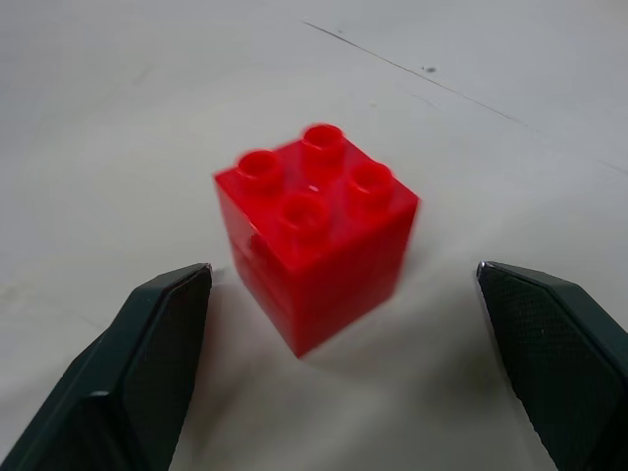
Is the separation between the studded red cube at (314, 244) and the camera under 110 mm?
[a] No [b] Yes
[b] Yes
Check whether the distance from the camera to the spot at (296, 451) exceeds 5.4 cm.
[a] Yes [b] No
[a] Yes
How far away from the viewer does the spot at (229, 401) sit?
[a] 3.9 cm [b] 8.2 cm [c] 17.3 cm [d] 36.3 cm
[b] 8.2 cm
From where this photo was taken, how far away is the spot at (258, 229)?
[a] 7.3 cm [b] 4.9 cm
[a] 7.3 cm
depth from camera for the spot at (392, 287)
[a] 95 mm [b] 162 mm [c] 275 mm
[a] 95 mm
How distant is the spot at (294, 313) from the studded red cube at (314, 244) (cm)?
1.5 cm
